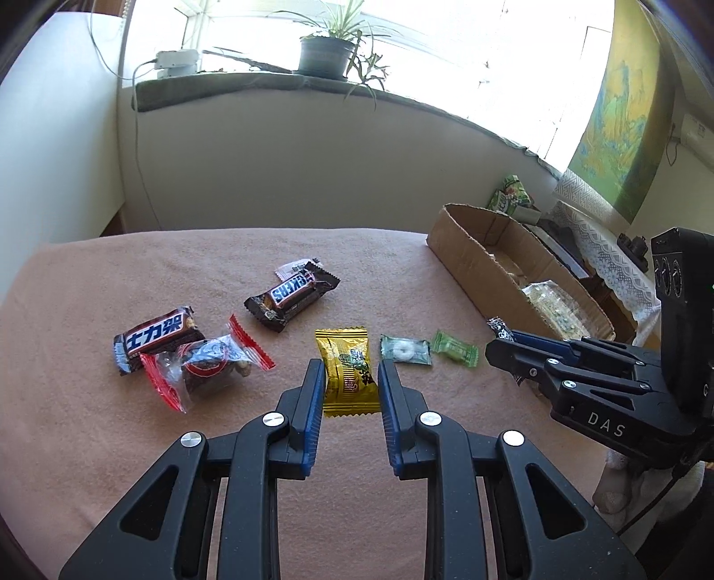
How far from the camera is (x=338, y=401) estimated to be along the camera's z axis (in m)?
0.111

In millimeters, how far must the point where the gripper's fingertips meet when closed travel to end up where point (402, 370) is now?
98

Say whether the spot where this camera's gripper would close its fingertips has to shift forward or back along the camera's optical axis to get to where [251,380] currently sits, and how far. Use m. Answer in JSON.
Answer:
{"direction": "forward", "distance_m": 0.049}

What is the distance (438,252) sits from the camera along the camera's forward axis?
1.109 feet

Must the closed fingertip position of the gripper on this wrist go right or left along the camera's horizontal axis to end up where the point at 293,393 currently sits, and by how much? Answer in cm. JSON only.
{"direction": "left", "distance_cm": 2.1}

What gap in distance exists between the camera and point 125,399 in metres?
0.135

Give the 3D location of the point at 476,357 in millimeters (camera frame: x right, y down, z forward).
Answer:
(116, 56, 232)

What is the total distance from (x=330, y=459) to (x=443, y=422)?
0.352 ft

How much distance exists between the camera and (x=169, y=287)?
21.5 centimetres

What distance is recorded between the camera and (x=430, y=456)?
6.6 cm

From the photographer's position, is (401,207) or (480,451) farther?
(401,207)

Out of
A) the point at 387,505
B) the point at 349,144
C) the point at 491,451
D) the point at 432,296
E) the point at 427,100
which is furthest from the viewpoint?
the point at 427,100

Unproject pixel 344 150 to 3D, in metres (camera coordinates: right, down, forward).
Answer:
(-0.018, -0.373, 0.631)

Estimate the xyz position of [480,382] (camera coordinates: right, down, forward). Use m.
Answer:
(0.115, 0.076, 0.217)

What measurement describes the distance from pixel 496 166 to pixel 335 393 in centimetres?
96.9

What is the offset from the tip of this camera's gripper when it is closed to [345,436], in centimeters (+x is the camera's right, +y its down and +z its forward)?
(-0.4, 5.7, 3.5)

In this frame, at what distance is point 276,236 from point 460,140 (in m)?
0.687

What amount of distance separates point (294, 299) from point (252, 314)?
0.037m

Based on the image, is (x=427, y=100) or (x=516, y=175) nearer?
(x=516, y=175)

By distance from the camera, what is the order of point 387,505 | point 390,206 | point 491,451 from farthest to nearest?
1. point 390,206
2. point 387,505
3. point 491,451

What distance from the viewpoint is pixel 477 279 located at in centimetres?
27.8

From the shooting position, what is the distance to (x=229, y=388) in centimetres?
16.9

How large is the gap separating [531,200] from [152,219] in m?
1.242

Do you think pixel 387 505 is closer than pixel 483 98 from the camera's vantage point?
Yes

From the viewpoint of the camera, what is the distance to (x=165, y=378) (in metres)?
0.137

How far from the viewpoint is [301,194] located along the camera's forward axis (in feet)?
2.246

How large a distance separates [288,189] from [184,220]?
296 mm
